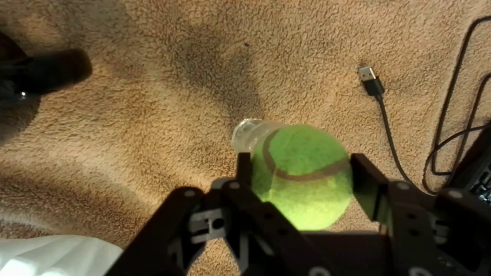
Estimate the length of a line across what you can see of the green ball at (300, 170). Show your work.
Actual span ~ 5.7 cm
Endpoints: (262, 140), (346, 208)
Span in the image = sqrt((346 - 262)**2 + (208 - 140)**2) = 108 px
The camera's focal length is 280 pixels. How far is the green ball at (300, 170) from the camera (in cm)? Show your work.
Depth = focal length * actual span / span in the image = 280 * 5.7 / 108 = 14.8 cm
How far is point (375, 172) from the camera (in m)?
0.14
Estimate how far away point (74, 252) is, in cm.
17.5
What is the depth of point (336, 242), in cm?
9.1
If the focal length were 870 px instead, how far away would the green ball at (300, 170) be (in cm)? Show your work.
Depth = focal length * actual span / span in the image = 870 * 5.7 / 108 = 45.9 cm
